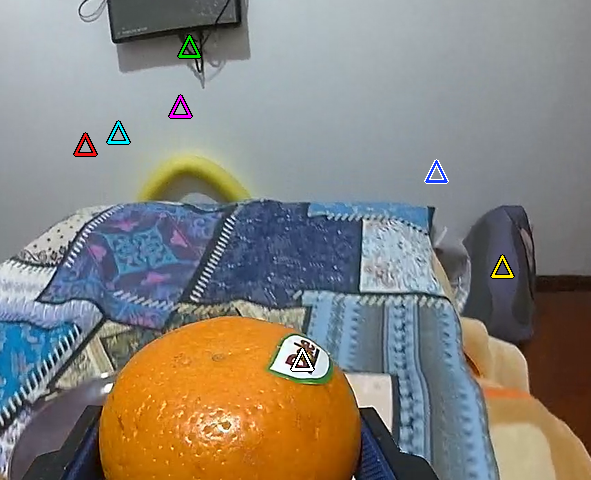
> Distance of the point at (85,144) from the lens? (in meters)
Close to 1.3 meters.
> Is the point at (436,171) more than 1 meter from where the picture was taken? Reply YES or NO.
YES
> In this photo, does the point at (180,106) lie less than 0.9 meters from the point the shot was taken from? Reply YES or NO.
NO
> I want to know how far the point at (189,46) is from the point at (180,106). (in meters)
~0.2 meters
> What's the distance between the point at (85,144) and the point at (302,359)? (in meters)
Roughly 1.4 meters.
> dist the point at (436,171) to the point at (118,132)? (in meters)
approx 1.1 meters
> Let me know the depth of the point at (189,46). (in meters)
The depth is 1.2 meters.
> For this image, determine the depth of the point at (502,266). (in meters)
Depth: 1.3 meters.
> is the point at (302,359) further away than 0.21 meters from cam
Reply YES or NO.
NO
